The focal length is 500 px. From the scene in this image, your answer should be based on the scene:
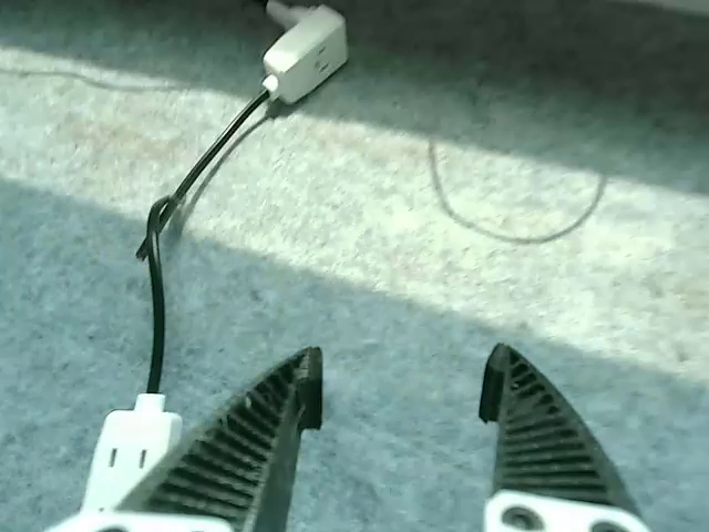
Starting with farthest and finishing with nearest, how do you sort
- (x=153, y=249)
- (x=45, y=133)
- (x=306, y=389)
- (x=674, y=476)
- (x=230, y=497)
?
(x=45, y=133) > (x=153, y=249) > (x=674, y=476) > (x=306, y=389) > (x=230, y=497)

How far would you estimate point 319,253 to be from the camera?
247 millimetres

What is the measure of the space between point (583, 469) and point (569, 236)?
17.6cm

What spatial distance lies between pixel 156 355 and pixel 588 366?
19.3cm

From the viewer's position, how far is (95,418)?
0.222 metres

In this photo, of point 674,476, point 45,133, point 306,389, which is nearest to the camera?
point 306,389

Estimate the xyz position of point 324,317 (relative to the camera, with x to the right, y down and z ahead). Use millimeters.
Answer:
(-21, 24, 235)

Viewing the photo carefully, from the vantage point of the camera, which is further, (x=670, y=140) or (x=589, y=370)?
(x=670, y=140)

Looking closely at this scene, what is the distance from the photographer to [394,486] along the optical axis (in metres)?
0.208

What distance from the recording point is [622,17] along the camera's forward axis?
0.933 ft

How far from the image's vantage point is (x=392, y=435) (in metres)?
0.216

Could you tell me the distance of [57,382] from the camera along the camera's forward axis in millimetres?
229

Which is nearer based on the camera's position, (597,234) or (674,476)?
(674,476)

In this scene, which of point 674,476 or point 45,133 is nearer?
point 674,476

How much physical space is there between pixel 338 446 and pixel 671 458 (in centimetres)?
14.0

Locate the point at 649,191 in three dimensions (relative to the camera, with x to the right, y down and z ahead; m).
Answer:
(0.139, -0.037, 0.249)

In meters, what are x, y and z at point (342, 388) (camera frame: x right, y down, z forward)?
(-0.012, 0.055, 0.224)

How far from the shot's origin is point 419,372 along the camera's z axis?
22.4 centimetres

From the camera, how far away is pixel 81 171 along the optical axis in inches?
10.67

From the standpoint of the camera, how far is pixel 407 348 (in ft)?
0.750

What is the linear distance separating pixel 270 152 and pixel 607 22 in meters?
0.204

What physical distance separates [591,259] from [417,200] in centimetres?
8.8

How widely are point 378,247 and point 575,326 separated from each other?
9.8cm
